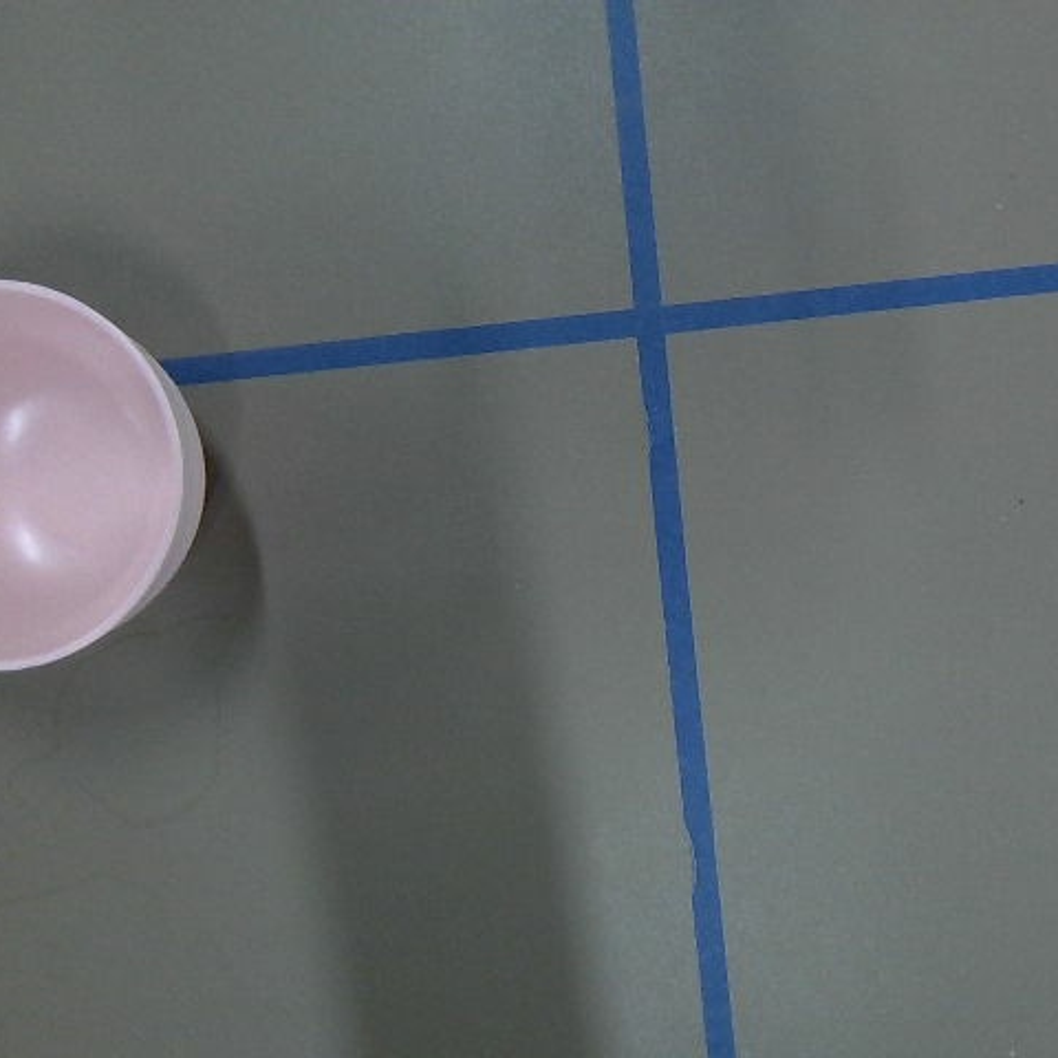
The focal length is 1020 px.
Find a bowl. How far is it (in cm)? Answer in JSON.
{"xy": [40, 503], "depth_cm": 36.5}
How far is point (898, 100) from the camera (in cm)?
36.5
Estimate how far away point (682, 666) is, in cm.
36.9
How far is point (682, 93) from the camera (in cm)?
36.6
